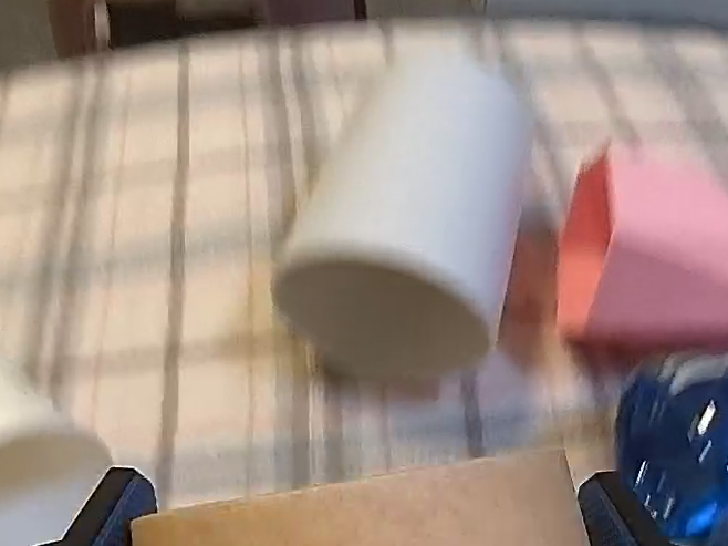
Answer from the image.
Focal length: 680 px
The real-world width of the plain white cup seen at (392, 270) is close to 2.5in.
The physical length of the plain white cup seen at (392, 270) comes to roughly 4.6in.
